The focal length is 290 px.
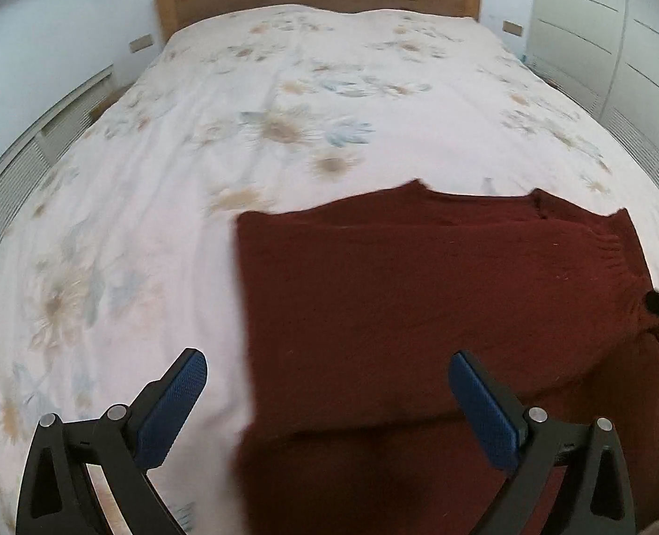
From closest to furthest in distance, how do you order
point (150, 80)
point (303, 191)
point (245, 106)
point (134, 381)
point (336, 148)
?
point (134, 381), point (303, 191), point (336, 148), point (245, 106), point (150, 80)

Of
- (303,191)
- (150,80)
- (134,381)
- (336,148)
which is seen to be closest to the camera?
(134,381)

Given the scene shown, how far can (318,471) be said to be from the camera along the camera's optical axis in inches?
5.44

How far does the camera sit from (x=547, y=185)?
310 millimetres

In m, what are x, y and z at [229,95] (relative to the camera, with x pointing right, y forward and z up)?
(-0.208, 0.500, 0.361)

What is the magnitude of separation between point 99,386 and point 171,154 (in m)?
0.34

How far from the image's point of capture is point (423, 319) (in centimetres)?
19.9

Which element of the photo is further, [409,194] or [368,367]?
[409,194]

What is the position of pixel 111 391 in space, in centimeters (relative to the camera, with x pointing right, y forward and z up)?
(-18.0, 17.2, -10.3)

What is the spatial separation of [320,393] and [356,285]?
84 mm

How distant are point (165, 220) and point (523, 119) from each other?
656 mm

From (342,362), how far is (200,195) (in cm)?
24.5

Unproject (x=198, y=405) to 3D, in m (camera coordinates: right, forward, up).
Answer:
(-0.094, 0.175, -0.099)

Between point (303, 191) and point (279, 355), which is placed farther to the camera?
point (303, 191)

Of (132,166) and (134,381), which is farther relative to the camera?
(132,166)

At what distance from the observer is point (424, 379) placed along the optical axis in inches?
6.71

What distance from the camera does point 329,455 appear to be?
145mm

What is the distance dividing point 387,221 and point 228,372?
17.9 centimetres

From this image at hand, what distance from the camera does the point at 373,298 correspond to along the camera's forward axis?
0.21 metres

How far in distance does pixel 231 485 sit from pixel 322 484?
0.206ft

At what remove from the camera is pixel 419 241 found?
0.24 metres

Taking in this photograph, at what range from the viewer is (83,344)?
0.633 ft

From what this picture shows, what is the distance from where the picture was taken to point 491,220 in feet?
0.85
